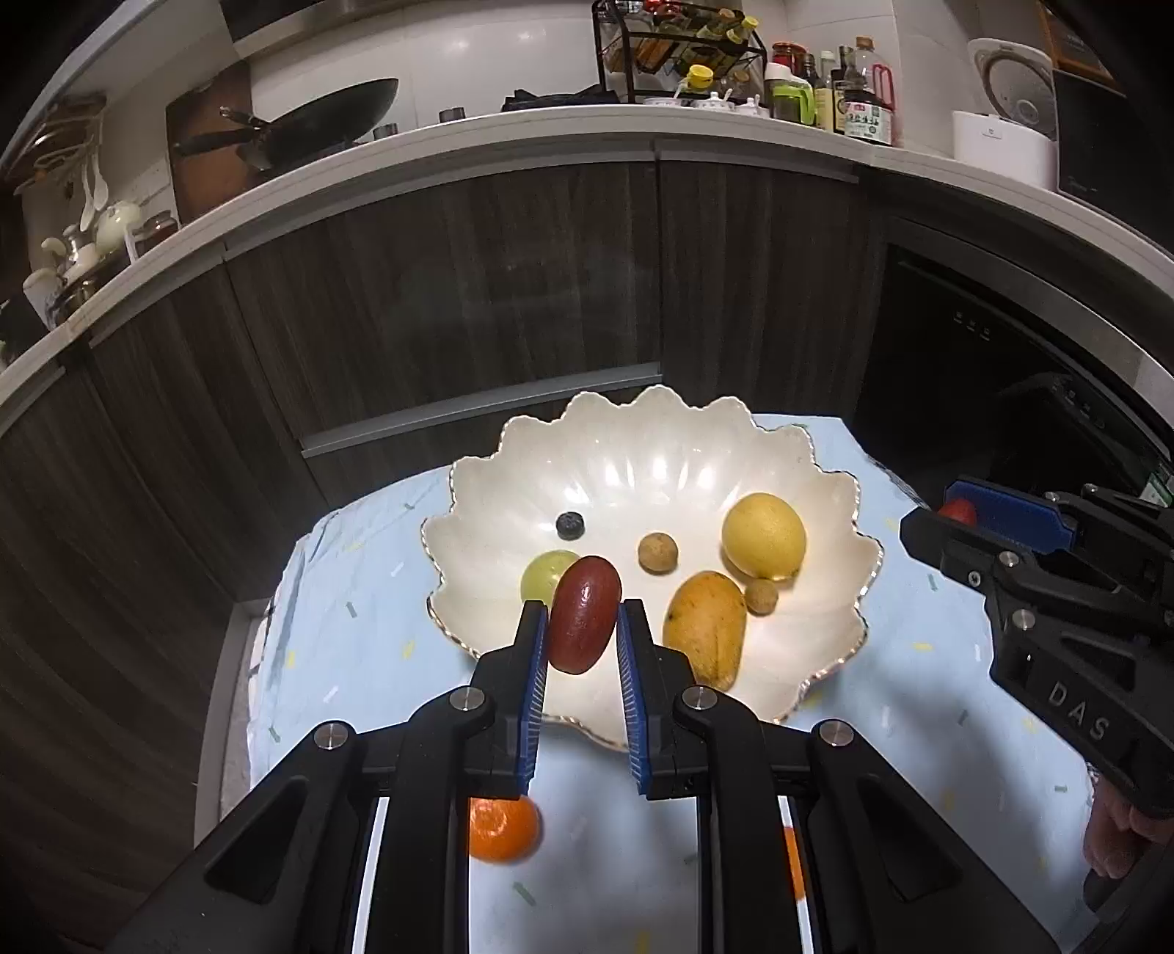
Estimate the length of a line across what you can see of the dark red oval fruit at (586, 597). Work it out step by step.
Actual size ≈ 3.3 cm
Edge pixels: (569, 673), (596, 556)
Size in the image = √((596 - 569)² + (673 - 556)²) = 120 px
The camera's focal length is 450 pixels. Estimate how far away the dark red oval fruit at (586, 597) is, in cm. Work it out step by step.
Depth = focal length · actual size / size in the image = 450 · 3.3 / 120 = 12.4 cm
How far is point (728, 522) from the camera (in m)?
0.287
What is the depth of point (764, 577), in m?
0.275
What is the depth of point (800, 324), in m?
0.653
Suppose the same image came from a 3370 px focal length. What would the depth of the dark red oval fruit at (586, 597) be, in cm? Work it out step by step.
Depth = focal length · actual size / size in the image = 3370 · 3.3 / 120 = 92.7 cm
